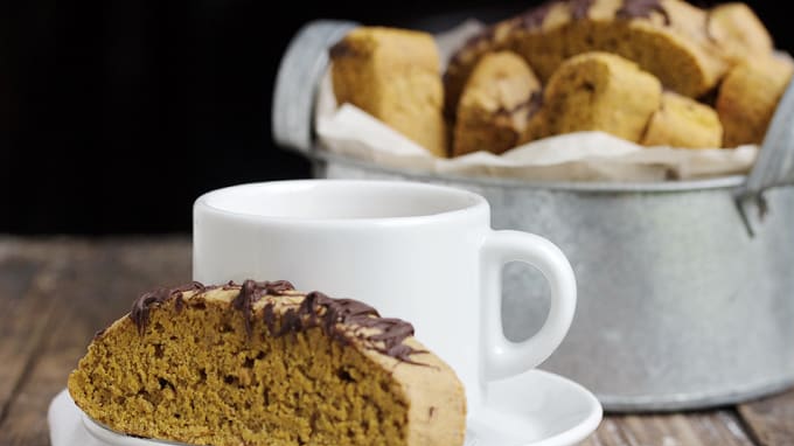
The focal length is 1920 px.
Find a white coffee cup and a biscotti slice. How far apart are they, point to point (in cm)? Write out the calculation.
White coffee cup: pixel (389, 260), depth ≈ 57.1 cm
Biscotti slice: pixel (272, 378), depth ≈ 55.0 cm
Gap across the image ≈ 4.7 cm
Depth gap = 57.1 − 55.0 = 2.1 cm
Total distance = √(gap across the image² + depth gap²) = √(4.7² + 2.1²) = 5.1 cm
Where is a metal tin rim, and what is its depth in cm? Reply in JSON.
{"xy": [556, 186], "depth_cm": 72.6}
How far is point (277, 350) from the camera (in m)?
0.549
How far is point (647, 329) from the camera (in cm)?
74.1
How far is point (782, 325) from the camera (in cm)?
77.8
